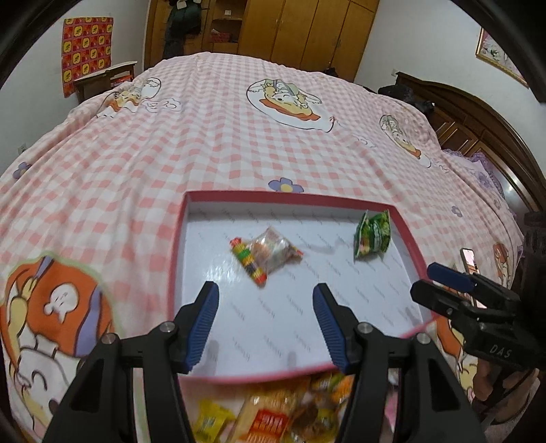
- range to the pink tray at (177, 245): 0.170 m
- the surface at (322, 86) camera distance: 0.673 m
